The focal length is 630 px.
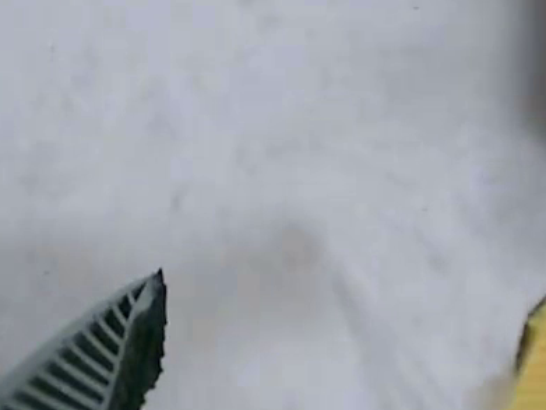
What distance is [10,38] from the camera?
0.579ft

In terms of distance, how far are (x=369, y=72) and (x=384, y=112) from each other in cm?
1.4

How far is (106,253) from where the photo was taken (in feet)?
0.554

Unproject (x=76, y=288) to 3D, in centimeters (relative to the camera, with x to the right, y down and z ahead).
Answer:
(-5.2, 2.2, 16.5)

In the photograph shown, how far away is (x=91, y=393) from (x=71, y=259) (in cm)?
7.9

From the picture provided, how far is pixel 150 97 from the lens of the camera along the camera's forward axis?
18.2 centimetres

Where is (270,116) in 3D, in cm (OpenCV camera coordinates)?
(-0.1, -2.6, 18.6)

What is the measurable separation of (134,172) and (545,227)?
119mm

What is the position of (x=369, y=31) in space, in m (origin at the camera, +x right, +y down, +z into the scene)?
(0.030, -0.054, 0.199)

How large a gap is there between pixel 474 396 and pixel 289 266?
0.058 meters

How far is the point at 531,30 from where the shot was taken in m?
0.209

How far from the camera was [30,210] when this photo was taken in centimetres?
16.8

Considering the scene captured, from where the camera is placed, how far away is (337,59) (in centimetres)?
19.5

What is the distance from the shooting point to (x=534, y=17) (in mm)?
210

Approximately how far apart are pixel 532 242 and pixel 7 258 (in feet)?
0.480

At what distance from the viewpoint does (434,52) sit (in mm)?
201

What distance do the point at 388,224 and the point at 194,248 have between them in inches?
2.18

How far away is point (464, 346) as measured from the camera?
0.591 feet
